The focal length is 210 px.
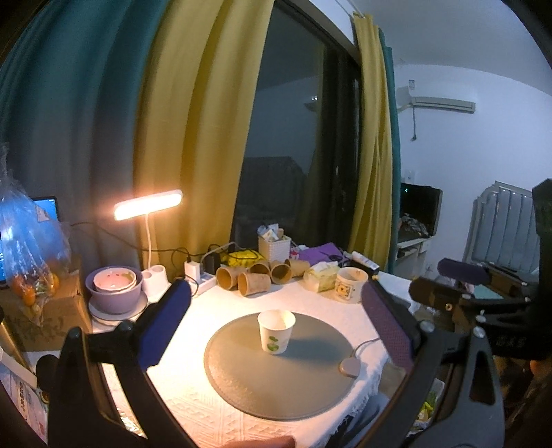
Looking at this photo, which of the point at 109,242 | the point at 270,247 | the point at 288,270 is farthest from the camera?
the point at 270,247

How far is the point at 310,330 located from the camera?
0.457m

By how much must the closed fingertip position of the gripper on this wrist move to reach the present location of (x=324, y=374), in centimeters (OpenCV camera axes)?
(9.4, 25.5, 19.0)

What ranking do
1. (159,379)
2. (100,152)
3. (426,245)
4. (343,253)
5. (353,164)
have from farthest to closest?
(426,245)
(353,164)
(343,253)
(100,152)
(159,379)

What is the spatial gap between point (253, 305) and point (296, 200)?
2.877 feet

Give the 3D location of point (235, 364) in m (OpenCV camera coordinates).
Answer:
(-0.076, 0.274, 0.338)

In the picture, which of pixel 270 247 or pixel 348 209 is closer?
pixel 270 247

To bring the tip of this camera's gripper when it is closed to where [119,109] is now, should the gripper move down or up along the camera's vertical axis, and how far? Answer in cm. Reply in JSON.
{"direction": "up", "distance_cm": 29.9}

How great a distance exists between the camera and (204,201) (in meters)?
0.611

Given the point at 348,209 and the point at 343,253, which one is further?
the point at 348,209

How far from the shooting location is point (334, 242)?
1397 millimetres

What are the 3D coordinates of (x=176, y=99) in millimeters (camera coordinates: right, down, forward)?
(-280, -351, 478)

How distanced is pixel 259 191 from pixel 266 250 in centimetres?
36.5

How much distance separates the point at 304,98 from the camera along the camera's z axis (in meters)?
1.180

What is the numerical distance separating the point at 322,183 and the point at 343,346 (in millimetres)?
1151

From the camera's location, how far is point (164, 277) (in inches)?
21.18

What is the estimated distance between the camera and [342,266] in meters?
0.790

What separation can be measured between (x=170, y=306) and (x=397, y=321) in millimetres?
105

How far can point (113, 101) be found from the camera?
0.328m

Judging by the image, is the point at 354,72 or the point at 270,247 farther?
the point at 354,72

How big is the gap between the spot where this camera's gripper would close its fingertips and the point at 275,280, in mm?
592

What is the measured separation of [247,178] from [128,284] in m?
0.679

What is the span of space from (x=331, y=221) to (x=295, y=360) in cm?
108.2

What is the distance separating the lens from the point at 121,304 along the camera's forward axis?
369 millimetres

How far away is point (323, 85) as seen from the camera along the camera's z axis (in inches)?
50.13

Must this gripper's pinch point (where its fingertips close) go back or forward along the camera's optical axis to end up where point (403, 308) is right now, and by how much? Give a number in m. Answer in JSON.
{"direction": "back", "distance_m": 0.051}

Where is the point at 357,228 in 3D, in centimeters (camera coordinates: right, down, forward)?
(53.3, 3.8, 130.0)
